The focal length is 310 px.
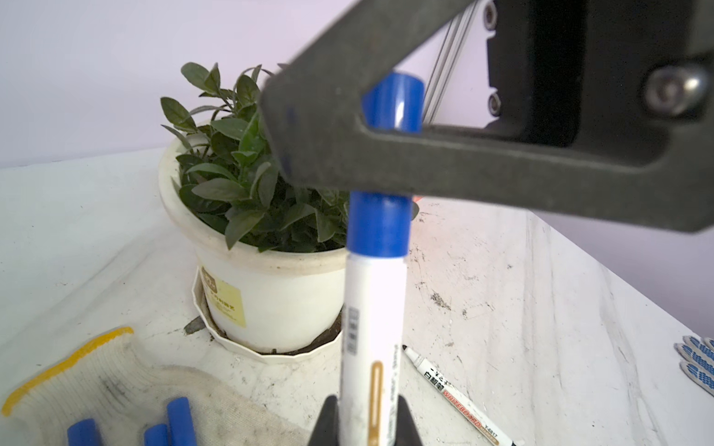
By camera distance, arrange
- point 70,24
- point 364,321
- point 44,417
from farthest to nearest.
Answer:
point 70,24, point 44,417, point 364,321

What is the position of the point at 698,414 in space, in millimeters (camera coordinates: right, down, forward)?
(407, 213, 348)

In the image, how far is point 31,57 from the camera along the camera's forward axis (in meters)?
0.318

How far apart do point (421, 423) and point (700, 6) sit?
296 mm

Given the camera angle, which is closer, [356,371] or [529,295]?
[356,371]

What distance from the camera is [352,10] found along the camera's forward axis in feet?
0.163

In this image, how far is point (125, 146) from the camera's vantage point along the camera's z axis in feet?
1.347

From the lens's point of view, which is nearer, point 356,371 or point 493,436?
point 356,371

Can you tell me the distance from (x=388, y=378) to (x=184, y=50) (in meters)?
0.452

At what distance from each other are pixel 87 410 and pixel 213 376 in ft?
0.254

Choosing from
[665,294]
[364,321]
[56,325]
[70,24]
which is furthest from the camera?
[665,294]

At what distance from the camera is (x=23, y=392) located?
0.208m

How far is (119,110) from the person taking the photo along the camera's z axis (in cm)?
38.7

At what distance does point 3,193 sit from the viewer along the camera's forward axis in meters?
0.326

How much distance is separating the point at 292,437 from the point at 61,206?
1.062 feet

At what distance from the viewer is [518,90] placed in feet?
0.253

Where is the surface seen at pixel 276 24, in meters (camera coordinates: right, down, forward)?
(-0.110, -0.255, 0.445)

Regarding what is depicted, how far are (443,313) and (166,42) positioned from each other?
438mm

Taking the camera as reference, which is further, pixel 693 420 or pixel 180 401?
pixel 693 420

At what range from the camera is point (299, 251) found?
0.182 m

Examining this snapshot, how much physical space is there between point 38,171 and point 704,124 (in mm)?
512

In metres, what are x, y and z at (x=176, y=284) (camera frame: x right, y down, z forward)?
(-0.174, 0.056, 0.304)

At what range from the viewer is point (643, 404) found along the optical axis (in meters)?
0.337
